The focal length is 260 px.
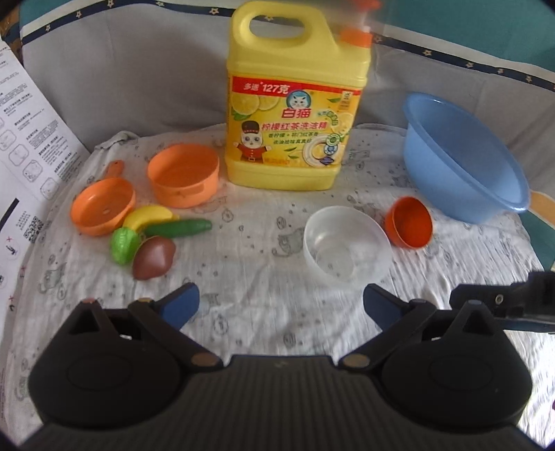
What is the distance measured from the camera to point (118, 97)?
13.97 inches

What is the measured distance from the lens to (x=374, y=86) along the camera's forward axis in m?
0.389

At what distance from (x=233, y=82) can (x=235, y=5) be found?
0.214 m

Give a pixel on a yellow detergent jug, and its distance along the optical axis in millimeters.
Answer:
[295,103], 245 millimeters

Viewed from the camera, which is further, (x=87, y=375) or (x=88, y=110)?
(x=88, y=110)

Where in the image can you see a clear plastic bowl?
[347,244]

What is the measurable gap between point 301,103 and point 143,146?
0.262m

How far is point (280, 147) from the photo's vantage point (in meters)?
0.284

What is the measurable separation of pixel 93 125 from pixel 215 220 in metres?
0.363

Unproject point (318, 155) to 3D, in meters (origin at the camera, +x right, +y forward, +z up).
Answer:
(0.046, 0.295, 0.080)

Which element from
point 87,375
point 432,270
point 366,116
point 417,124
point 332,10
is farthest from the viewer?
point 366,116

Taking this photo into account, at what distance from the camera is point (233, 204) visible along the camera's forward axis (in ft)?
1.001

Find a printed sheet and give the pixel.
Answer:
(24,146)

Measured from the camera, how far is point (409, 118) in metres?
0.314

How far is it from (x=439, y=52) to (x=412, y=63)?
57 mm

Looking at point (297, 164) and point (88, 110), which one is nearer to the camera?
point (297, 164)

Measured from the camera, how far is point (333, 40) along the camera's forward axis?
20.6cm

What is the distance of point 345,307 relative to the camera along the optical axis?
0.236m

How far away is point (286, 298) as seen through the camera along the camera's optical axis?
237 mm

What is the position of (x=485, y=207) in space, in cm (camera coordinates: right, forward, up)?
(29.2, 28.1, 2.1)

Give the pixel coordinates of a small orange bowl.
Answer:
[410, 222]

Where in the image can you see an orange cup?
[183,175]

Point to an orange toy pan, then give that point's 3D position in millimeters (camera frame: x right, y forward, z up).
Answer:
(102, 205), at (-230, 277, 23)
